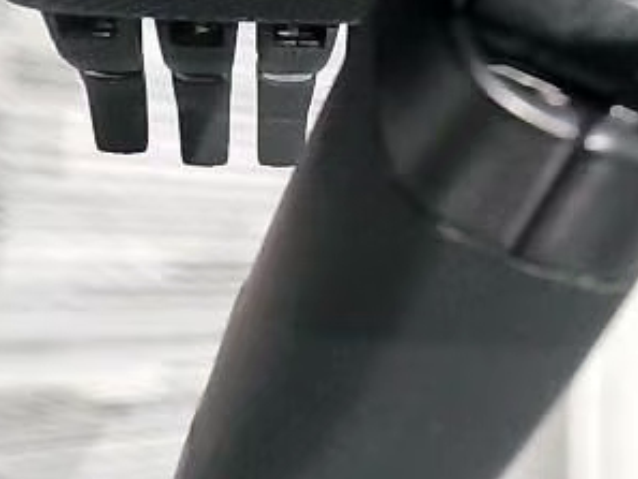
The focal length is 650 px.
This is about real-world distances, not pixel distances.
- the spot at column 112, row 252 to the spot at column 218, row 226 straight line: 4.7 inches
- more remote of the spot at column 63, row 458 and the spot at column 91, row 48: the spot at column 63, row 458
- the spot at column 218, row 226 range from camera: 27.6 inches
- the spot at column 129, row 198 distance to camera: 25.7 inches
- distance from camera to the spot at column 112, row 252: 25.3 inches
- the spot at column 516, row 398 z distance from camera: 2.3 inches
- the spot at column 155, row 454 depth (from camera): 25.6 inches
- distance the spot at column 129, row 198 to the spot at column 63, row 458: 10.3 inches
